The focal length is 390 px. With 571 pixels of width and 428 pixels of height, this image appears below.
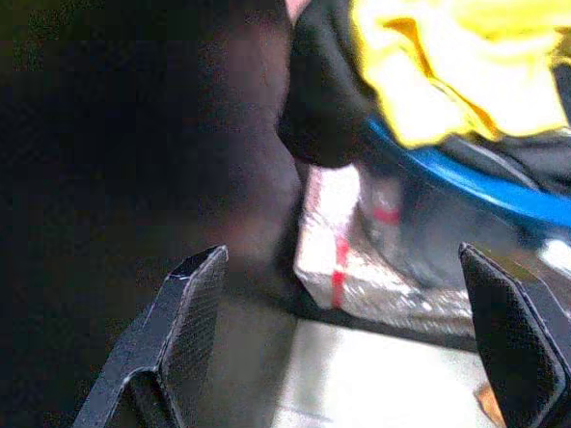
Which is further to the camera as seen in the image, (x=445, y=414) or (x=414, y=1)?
(x=445, y=414)

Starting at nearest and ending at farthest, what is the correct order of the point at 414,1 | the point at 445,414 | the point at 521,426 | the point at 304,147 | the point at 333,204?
1. the point at 521,426
2. the point at 414,1
3. the point at 304,147
4. the point at 333,204
5. the point at 445,414

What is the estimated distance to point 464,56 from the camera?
19.5cm

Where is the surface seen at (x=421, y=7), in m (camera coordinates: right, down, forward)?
(0.068, -0.102, 0.191)

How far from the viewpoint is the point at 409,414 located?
617mm

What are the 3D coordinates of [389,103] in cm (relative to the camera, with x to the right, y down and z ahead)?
(5.2, -5.5, 19.5)

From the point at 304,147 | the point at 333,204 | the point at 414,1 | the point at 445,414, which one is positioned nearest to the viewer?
the point at 414,1

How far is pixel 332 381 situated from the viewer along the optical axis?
2.157 ft

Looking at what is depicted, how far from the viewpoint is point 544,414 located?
0.070m

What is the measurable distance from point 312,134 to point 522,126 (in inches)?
4.50

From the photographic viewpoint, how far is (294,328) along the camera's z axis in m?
0.689

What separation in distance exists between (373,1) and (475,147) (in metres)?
0.089

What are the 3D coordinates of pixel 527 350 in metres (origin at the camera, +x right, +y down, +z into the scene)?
(0.047, 0.027, 0.076)

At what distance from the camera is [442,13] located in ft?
0.635

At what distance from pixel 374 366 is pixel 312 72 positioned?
56.9cm

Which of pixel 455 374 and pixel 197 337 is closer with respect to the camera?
pixel 197 337

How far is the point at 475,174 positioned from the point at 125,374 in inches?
7.56

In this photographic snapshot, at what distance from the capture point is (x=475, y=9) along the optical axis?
7.61 inches

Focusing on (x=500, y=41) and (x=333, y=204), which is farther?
(x=333, y=204)

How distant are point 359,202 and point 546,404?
394mm

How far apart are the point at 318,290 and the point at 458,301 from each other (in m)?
0.175

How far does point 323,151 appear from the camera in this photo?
262 mm

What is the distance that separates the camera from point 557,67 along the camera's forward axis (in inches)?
8.59
